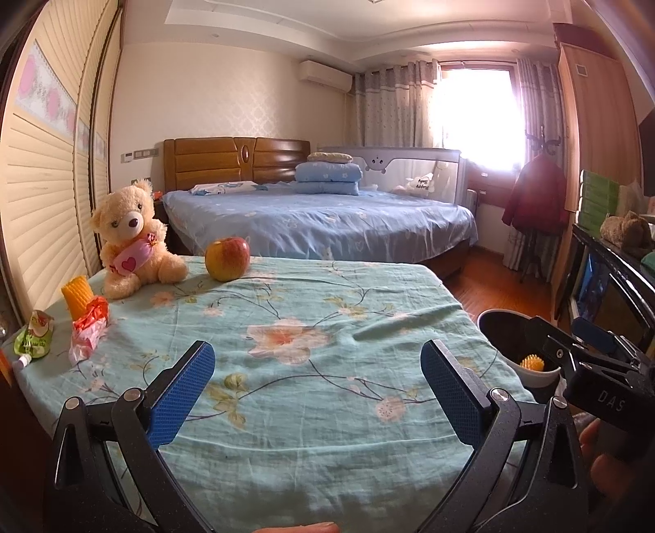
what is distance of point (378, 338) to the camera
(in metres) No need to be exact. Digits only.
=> 0.32
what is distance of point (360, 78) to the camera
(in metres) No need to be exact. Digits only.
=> 2.81
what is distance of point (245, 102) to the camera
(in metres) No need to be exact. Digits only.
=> 2.30
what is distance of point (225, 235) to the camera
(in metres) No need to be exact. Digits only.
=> 0.72
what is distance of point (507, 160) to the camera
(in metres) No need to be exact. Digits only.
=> 1.85
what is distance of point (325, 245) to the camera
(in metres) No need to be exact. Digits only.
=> 0.73
